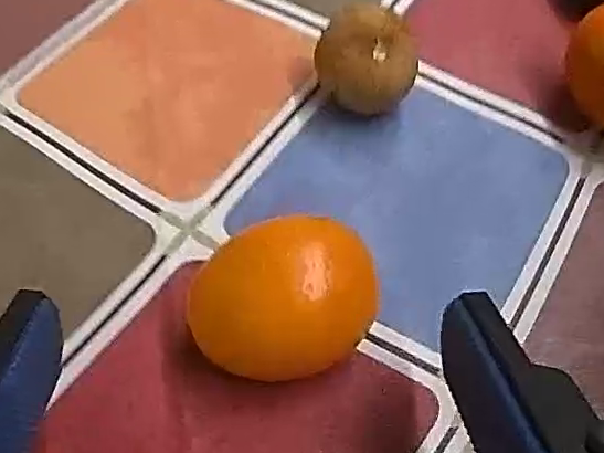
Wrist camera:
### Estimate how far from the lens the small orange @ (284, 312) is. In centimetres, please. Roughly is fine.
12 cm

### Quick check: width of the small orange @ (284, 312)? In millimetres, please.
37 mm

